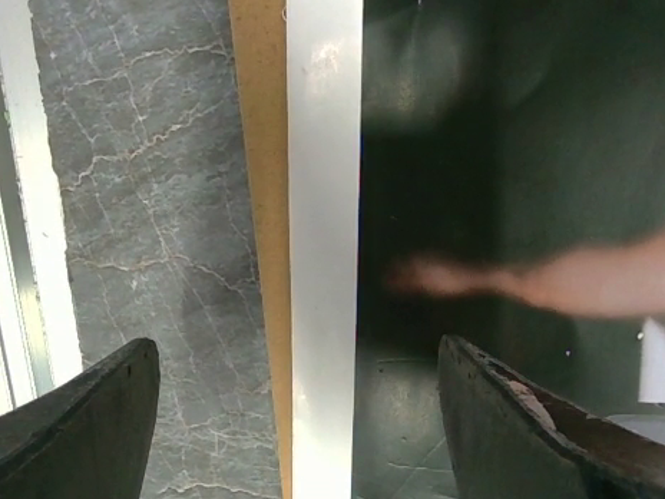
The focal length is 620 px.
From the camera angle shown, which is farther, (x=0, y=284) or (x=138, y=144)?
(x=0, y=284)

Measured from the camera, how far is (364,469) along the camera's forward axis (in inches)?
6.55

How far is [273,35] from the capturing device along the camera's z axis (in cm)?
14.1

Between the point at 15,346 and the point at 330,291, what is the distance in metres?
0.139

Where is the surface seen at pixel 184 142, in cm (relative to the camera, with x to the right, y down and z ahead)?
(-3.7, -2.7, 15.4)

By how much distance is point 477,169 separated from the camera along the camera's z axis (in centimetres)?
13.9

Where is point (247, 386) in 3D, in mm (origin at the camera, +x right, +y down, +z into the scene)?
(-24, 38, 169)

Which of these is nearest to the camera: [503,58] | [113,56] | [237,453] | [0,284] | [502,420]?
[502,420]

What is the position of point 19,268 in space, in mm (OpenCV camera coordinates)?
(-102, 6, 195)

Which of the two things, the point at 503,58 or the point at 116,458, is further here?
the point at 503,58

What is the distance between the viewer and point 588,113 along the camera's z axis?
0.131 m

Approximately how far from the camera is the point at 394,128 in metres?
0.141

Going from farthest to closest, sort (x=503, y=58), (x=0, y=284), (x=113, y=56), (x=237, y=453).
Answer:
(x=0, y=284) > (x=237, y=453) > (x=113, y=56) > (x=503, y=58)

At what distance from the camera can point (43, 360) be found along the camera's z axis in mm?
198

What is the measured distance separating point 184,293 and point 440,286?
68mm

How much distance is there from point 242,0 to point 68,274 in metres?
0.090

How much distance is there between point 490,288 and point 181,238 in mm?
79

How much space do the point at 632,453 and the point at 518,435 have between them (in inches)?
0.71

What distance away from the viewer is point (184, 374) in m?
0.173

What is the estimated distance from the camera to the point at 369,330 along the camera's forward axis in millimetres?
155

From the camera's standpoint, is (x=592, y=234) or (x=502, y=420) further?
(x=592, y=234)

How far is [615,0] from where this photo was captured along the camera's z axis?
0.125 metres

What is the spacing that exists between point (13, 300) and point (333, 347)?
121 millimetres
